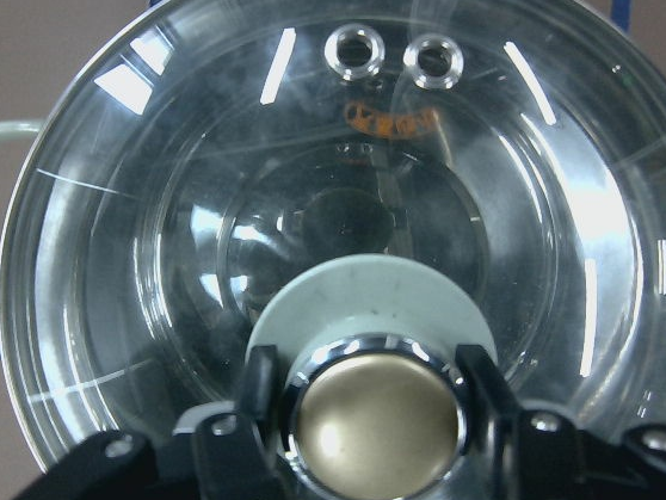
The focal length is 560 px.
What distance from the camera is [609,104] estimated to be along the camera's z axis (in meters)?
0.167

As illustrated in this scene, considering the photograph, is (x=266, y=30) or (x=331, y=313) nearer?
(x=331, y=313)

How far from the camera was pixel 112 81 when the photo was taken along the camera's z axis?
16.7 centimetres

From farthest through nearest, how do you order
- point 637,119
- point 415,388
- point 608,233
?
point 608,233
point 637,119
point 415,388

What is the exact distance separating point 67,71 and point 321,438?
10.22 inches

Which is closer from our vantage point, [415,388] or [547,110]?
[415,388]

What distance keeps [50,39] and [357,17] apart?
0.662 ft

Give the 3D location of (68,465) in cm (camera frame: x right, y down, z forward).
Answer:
(-4.7, 3.8, 9.8)

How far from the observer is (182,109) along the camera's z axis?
182 mm

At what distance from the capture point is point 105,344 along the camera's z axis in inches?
7.53

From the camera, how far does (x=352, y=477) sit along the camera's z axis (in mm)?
128

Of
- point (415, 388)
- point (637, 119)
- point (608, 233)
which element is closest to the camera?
point (415, 388)

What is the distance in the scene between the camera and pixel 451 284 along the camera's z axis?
5.90 inches

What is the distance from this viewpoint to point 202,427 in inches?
4.33

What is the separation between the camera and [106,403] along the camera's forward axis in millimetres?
194

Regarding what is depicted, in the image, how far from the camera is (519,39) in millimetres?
166

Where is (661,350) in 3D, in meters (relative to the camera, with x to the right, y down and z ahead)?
(0.108, 0.033, 0.184)

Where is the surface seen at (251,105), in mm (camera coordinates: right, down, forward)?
(-28, -49, 188)

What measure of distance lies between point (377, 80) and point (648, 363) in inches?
5.13

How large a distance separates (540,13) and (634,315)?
10.3cm

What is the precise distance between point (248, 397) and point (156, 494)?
31mm

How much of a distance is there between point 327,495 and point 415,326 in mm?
46
